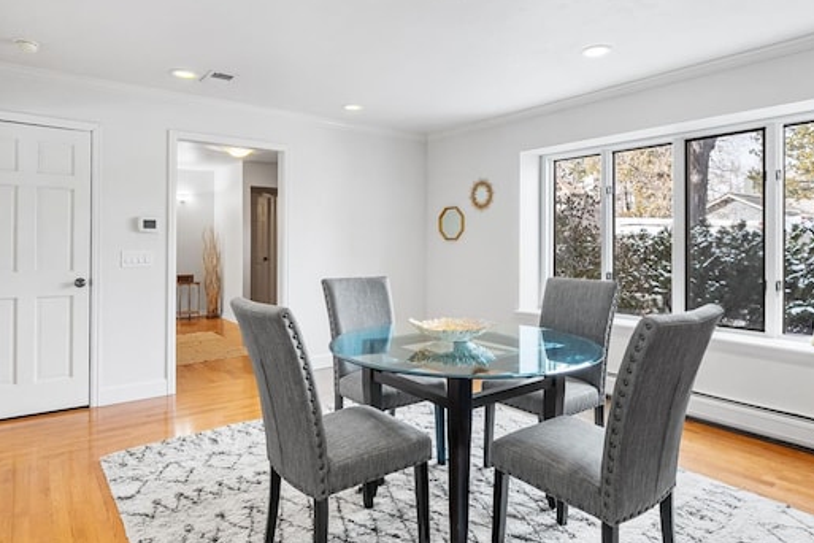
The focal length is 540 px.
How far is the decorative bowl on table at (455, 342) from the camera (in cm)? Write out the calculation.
Endpoints: (409, 322), (488, 327)
Real size ≈ 35.2 cm
Size in the image = sqrt((488 - 409)^2 + (327 - 322)^2) = 79 px
Distance from the camera = focal length * real size / size in the image = 540 * 35.2 / 79 = 240.6 cm
